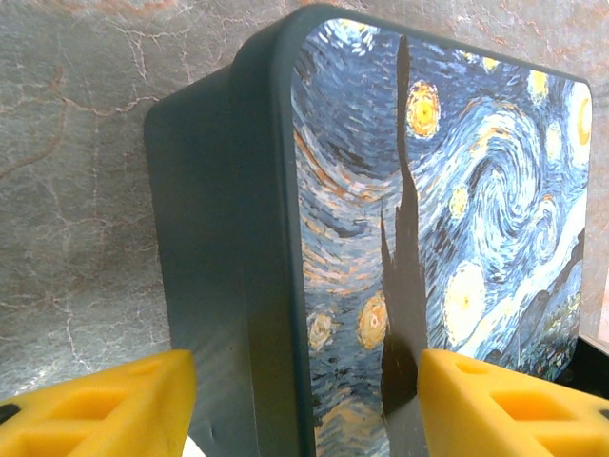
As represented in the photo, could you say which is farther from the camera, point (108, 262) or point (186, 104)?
point (108, 262)

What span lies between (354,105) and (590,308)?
1.863ft

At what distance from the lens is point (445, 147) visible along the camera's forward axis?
9.1cm

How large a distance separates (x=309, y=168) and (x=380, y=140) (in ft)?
0.06

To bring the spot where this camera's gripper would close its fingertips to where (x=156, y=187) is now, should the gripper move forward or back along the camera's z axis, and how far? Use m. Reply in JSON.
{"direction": "forward", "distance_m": 0.019}

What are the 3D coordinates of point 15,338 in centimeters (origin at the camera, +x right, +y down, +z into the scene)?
(-7.7, 2.9, 10.0)

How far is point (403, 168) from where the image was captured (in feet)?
0.27

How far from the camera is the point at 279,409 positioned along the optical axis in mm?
72

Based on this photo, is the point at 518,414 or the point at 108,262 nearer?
the point at 518,414

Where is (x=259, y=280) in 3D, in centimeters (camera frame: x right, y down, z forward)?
(-0.8, 1.0, 7.1)

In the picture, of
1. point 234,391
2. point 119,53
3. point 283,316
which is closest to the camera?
point 283,316

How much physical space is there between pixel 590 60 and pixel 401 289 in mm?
472

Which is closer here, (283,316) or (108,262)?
(283,316)

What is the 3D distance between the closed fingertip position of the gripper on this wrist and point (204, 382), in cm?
3.0

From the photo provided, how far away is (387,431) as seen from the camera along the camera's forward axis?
8.6 cm

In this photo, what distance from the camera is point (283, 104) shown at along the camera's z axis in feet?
0.20

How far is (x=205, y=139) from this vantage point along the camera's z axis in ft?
0.27

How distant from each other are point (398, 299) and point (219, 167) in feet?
0.16

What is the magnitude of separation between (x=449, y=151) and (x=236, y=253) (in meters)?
0.06

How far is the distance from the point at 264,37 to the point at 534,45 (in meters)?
0.33

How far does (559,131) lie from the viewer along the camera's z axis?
0.13 metres

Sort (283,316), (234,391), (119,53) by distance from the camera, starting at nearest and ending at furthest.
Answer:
1. (283,316)
2. (234,391)
3. (119,53)

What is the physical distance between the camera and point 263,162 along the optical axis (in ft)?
0.21

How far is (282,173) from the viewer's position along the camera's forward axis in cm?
6.2

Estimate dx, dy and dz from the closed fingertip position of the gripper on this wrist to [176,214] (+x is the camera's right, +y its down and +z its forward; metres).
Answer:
(-0.035, -0.039, 0.008)

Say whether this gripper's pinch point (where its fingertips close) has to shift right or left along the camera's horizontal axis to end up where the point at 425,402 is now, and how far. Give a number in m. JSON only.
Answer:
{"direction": "right", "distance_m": 0.029}

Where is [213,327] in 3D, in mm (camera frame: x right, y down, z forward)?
(-21, 24, 93)
